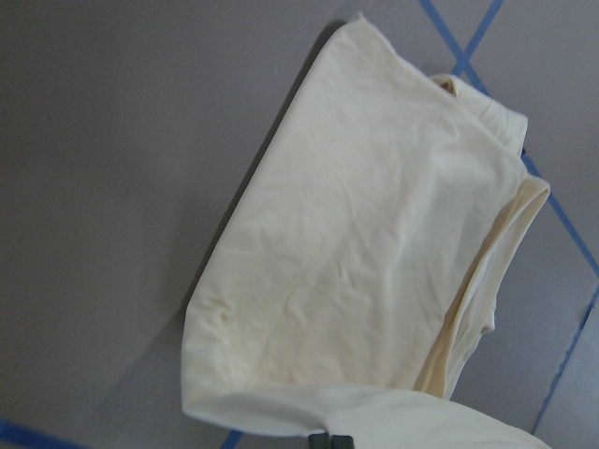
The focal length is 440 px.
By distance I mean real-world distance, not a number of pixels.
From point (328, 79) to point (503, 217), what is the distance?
18.9cm

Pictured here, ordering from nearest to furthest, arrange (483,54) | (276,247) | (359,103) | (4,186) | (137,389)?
(4,186), (137,389), (276,247), (359,103), (483,54)

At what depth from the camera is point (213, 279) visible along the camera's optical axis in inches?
9.72

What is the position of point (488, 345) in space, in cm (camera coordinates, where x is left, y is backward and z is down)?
(-15.3, -35.5, 9.7)

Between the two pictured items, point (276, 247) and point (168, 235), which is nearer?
point (168, 235)

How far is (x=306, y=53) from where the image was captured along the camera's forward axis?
275 millimetres

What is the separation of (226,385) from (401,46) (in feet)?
0.84

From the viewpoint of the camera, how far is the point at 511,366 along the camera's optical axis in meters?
0.37

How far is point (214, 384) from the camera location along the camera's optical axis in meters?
0.23

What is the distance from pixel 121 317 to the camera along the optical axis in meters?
0.23

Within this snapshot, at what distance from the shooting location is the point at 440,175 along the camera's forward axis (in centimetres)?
32.5

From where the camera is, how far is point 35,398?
0.685 feet

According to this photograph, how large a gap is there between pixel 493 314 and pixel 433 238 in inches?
3.65

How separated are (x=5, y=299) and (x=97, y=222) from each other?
5.4cm

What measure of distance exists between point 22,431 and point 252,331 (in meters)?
0.12

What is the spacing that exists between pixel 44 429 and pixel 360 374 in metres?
0.18

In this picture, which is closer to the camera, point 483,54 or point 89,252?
point 89,252

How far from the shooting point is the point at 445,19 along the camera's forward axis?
1.093 ft

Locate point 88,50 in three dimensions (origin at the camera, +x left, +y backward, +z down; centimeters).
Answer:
(10.7, -21.9, -9.0)

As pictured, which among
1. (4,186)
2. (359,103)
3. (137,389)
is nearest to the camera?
(4,186)

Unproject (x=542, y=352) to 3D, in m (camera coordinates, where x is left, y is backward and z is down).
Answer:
(-0.219, -0.393, 0.113)

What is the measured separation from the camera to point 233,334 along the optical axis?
251 mm
